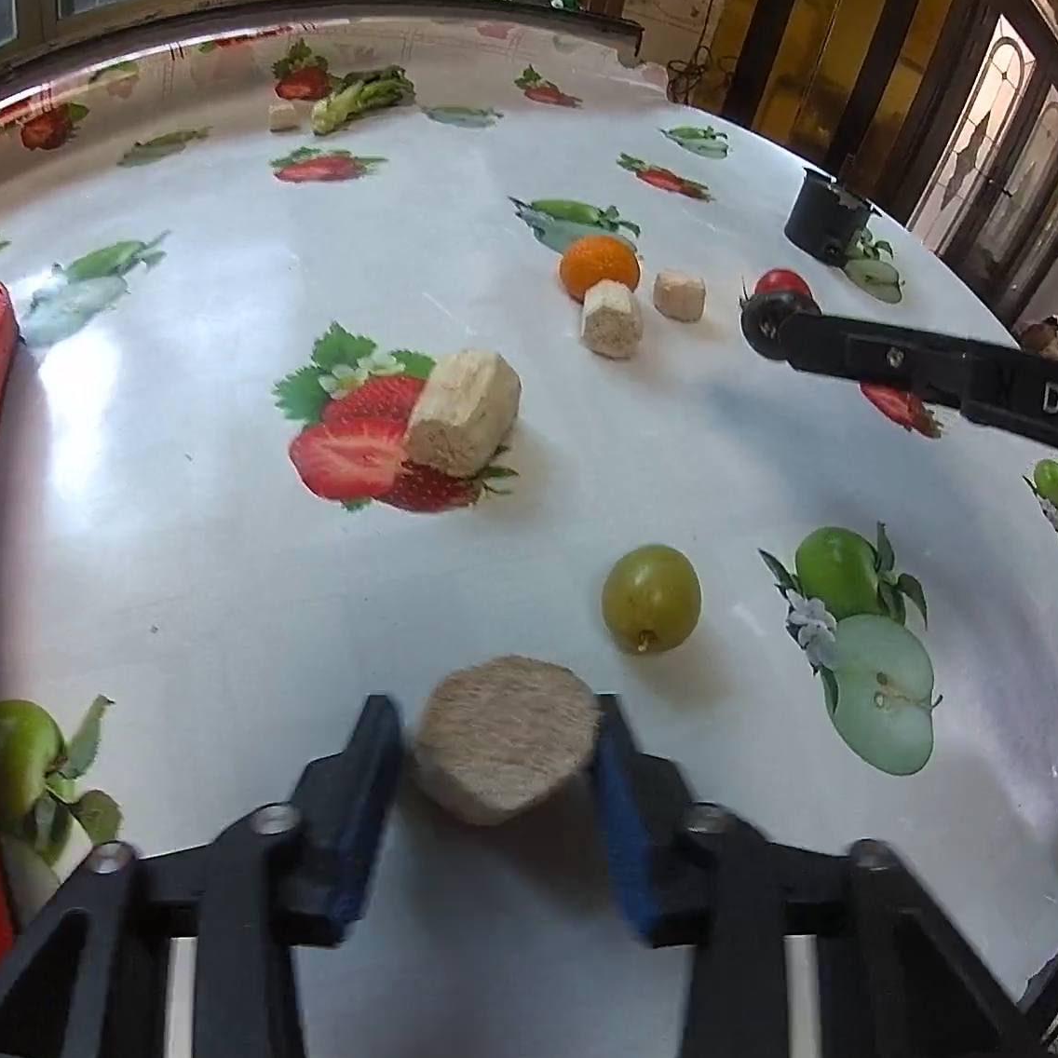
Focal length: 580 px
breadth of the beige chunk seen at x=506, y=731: 1.5 inches
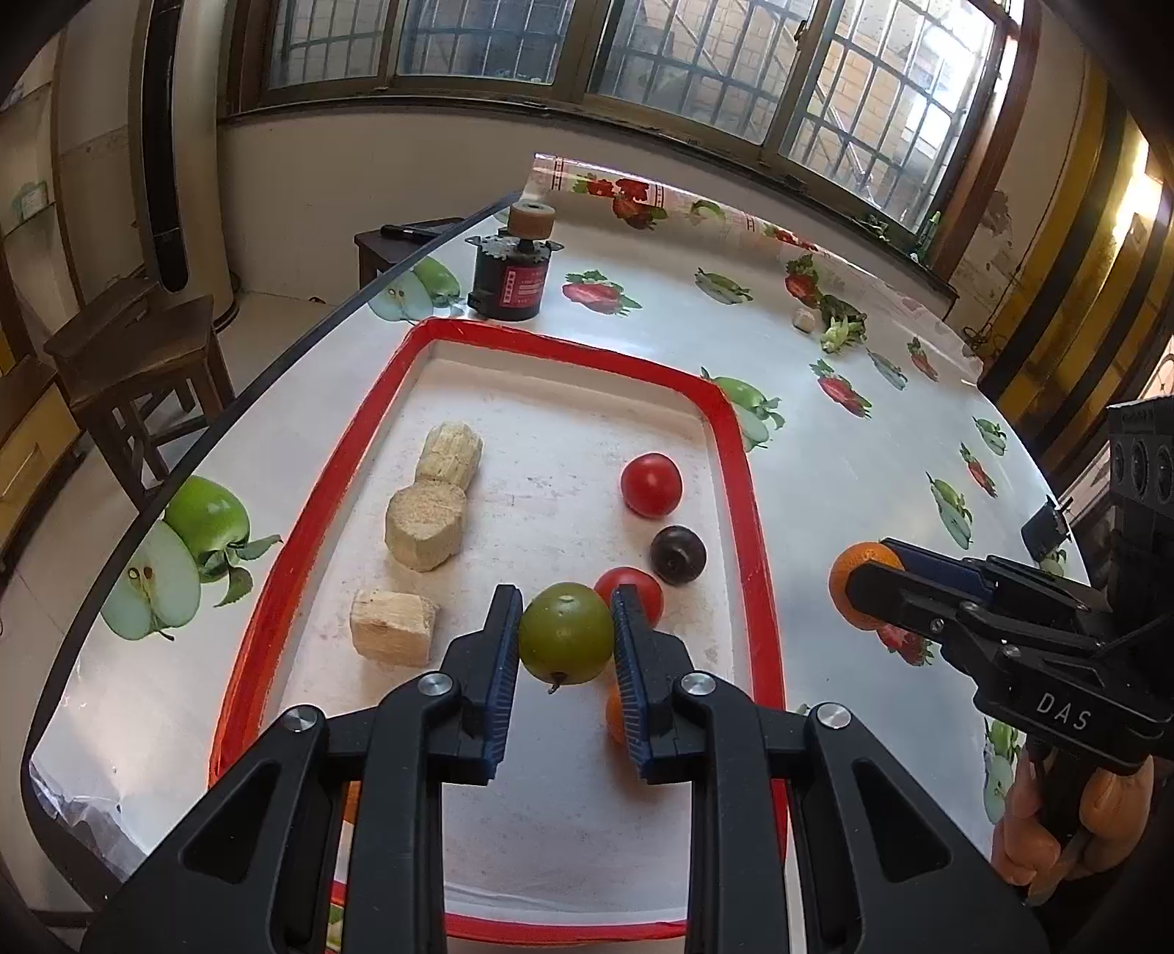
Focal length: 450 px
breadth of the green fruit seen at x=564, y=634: 1.0 inches
